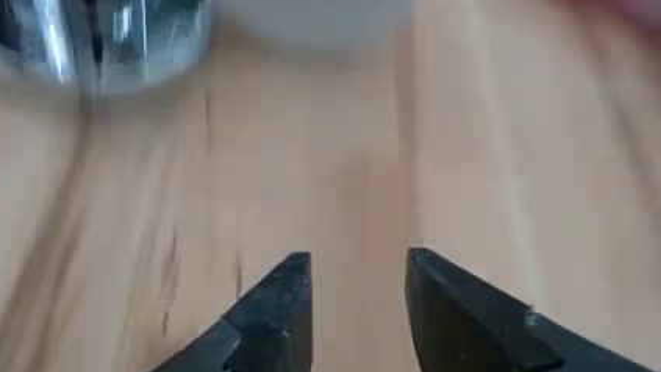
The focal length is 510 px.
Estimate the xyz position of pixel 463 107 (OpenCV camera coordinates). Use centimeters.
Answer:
(6.8, -4.1, 26.4)

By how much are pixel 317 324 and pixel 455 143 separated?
11.8cm

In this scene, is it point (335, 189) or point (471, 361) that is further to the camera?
point (335, 189)

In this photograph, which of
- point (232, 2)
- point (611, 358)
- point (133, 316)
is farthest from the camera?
point (232, 2)

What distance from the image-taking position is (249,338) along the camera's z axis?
6.7cm

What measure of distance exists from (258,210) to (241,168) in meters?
0.021

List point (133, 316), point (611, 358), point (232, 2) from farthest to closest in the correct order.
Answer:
1. point (232, 2)
2. point (133, 316)
3. point (611, 358)

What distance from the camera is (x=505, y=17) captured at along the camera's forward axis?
1.061 feet

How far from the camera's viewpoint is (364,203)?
0.212 m

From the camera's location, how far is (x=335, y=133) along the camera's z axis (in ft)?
0.755

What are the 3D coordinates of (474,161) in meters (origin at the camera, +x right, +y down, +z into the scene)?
(0.068, -0.011, 0.244)

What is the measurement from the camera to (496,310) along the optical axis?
0.076m

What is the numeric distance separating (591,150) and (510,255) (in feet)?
0.313

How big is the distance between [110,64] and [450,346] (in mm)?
182

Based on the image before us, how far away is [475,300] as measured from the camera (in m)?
0.080

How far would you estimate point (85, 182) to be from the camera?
0.591 feet

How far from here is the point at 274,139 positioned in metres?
0.218

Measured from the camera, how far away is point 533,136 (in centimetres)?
26.7

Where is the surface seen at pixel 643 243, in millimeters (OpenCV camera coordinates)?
(149, 27, 246)

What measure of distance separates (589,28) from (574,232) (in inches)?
6.88

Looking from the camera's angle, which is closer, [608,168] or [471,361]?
[471,361]

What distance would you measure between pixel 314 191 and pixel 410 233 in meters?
0.043
